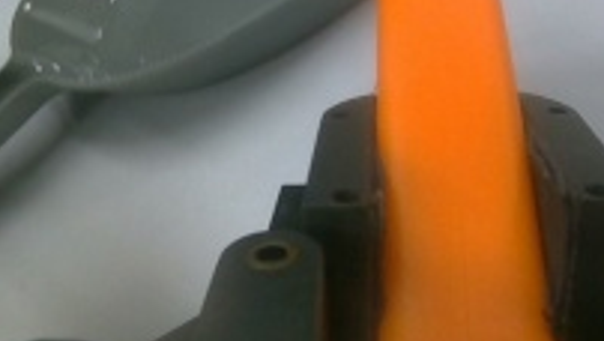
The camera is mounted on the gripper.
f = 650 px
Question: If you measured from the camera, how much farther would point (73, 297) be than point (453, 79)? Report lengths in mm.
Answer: 160 millimeters.

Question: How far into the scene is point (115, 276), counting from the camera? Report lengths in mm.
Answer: 233 millimeters.

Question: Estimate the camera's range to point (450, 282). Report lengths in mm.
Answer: 76 millimeters.

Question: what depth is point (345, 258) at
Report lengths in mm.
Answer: 77 millimeters.

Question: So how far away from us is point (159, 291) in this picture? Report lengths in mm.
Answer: 220 millimeters.

